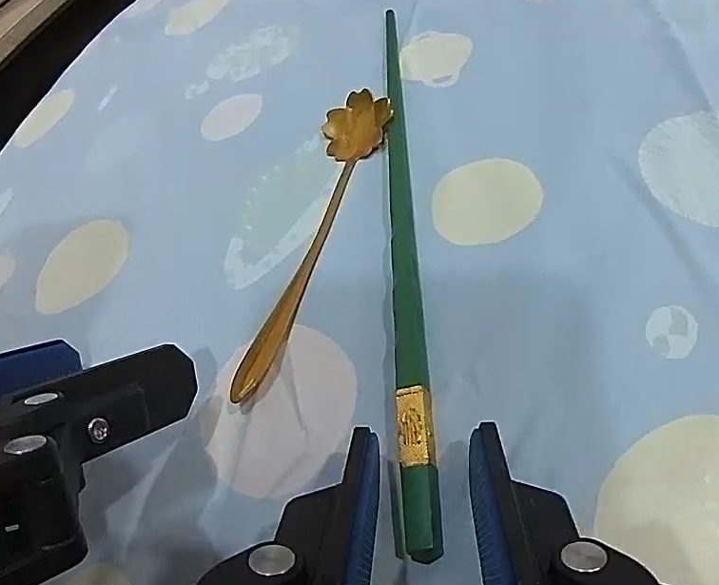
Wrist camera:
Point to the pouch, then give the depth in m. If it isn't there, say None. None
